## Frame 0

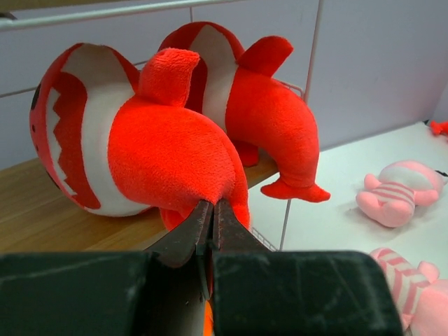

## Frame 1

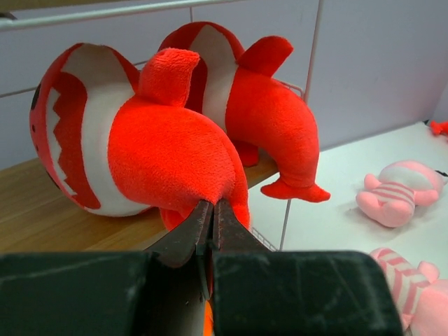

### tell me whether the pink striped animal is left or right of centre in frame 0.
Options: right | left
right

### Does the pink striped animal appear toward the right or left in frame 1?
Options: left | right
right

